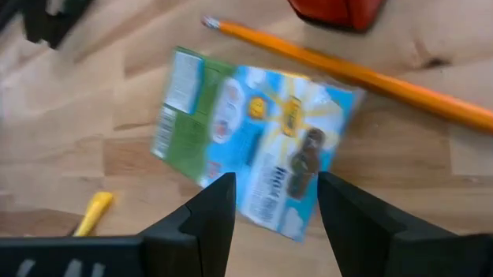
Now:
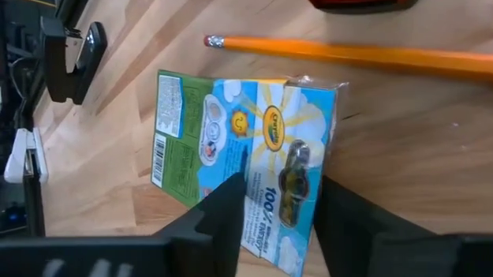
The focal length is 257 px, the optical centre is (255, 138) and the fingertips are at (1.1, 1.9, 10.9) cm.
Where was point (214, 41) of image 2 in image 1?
[211, 23]
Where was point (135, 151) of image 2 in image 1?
[114, 107]
